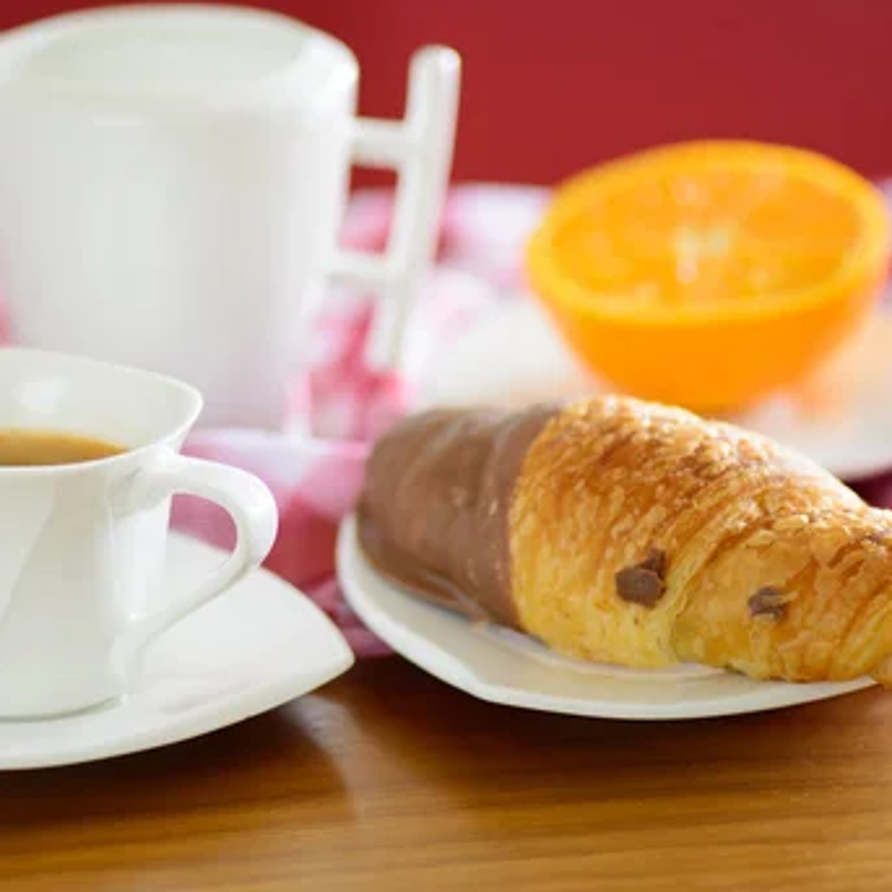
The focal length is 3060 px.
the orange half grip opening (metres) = 0.070
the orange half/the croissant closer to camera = croissant
